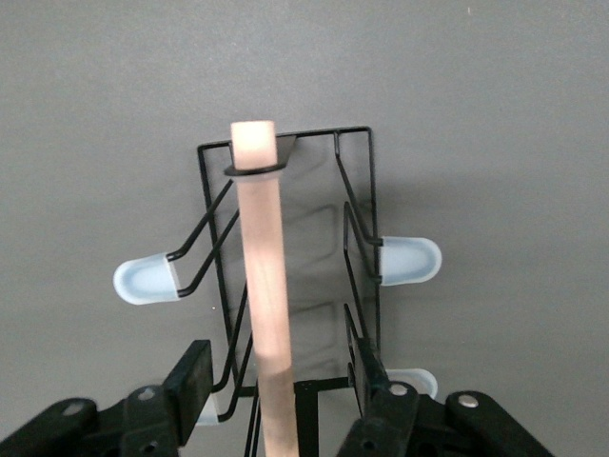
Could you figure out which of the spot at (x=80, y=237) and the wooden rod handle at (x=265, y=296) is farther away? the spot at (x=80, y=237)
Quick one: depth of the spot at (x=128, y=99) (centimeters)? ~27.2 cm
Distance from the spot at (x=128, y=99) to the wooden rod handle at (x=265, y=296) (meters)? ~0.224 m
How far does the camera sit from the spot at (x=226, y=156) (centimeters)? ~28.4 cm
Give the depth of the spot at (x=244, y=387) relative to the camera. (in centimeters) ~33.9 cm
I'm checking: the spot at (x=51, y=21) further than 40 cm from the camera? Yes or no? no
